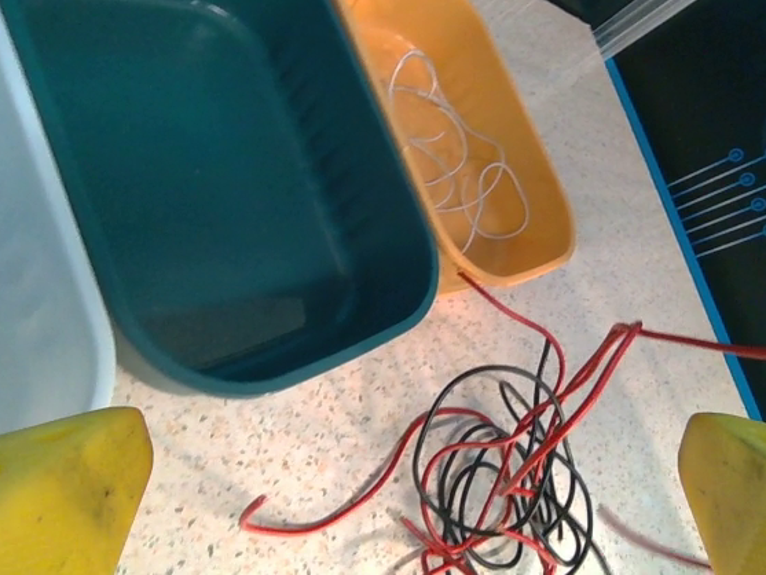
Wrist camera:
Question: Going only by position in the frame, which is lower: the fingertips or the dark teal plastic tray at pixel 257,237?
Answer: The fingertips are lower in the frame.

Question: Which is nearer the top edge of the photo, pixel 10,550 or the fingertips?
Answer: The fingertips are nearer the top of the photo than pixel 10,550.

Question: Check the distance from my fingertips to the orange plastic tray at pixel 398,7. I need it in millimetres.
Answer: About 392 mm from the orange plastic tray at pixel 398,7.

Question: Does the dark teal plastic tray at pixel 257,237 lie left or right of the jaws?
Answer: I'm going with left.

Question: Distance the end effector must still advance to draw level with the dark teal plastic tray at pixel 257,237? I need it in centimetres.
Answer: 19.1 cm more.

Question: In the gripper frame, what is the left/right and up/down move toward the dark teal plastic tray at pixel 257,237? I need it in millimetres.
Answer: Aligning the claw with the dark teal plastic tray at pixel 257,237 in the end effector's frame takes 85 mm left and 56 mm down.

